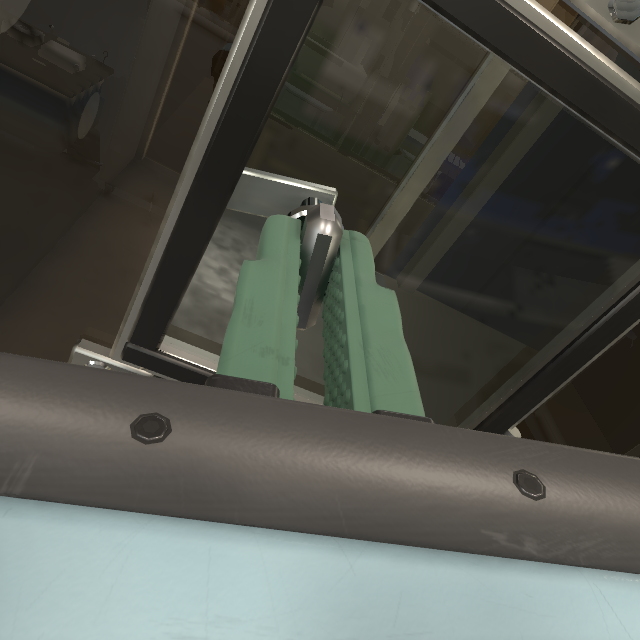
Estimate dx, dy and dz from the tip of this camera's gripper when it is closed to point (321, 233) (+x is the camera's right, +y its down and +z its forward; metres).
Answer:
(0.003, -0.001, -0.023)

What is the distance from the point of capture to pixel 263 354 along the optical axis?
9.2cm

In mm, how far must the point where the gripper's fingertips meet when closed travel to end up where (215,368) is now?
73

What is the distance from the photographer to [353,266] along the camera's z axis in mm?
129

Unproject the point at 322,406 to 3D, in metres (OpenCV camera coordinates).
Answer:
(0.000, 0.012, 0.068)

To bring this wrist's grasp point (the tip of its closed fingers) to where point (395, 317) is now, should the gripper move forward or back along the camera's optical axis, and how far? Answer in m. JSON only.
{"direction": "back", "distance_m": 0.037}

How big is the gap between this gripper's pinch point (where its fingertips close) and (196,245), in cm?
3.8

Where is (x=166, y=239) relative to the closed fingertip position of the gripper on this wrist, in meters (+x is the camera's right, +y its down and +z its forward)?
(-0.048, -0.005, 0.008)

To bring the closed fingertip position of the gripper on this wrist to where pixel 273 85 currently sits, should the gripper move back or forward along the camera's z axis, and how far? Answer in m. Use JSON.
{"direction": "back", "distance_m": 0.022}

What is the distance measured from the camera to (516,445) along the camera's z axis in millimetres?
72

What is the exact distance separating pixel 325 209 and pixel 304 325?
0.035 meters

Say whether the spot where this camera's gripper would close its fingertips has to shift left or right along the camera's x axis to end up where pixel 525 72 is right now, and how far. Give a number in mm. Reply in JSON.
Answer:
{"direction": "right", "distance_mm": 57}

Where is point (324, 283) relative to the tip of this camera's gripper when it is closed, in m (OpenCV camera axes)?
(0.004, 0.011, -0.011)

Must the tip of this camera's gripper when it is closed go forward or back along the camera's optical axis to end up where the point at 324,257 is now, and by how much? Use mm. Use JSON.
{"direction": "back", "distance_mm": 19}

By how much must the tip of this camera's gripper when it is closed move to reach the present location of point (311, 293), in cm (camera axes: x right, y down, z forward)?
(0.0, 1.4, -1.2)

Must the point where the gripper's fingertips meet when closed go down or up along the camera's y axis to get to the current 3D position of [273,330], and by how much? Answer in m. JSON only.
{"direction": "down", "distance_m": 0.024}

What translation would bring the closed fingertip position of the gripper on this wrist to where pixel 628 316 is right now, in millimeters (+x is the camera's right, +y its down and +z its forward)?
(115, 20, 26)

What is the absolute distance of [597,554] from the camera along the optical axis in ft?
0.197
